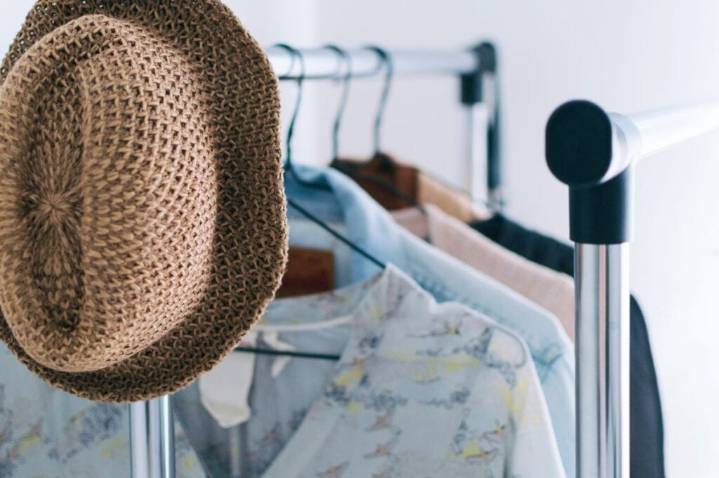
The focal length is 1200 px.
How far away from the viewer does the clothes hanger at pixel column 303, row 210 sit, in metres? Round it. 0.96 metres.
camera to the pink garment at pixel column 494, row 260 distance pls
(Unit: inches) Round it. 41 inches.
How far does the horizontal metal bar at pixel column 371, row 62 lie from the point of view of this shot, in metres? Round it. 1.05 metres.
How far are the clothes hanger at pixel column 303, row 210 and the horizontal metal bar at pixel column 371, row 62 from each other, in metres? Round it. 0.17 metres.
